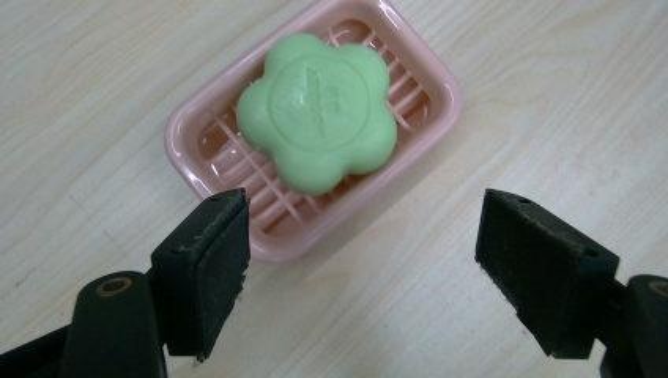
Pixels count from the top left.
### Tell me if the surface at (240, 175) is farther away than the green soap seen at (317, 112).
yes

### Could you estimate how far the pink soap dish seen at (196, 125) is from the camera?
Depth: 156 mm.

### Can you tell how far the surface at (352, 284) is from the camera?
Looks like 176 mm.

### For this image, determine the depth of the surface at (246, 161).
163 mm or so.

### Looking at this photo, what's the depth of the surface at (443, 273)?
It's roughly 178 mm from the lens.

### Report the depth value at the surface at (104, 163).
The surface at (104, 163) sits about 177 mm away.

### What's the z-distance of the surface at (421, 211) from the camera?
Close to 181 mm.

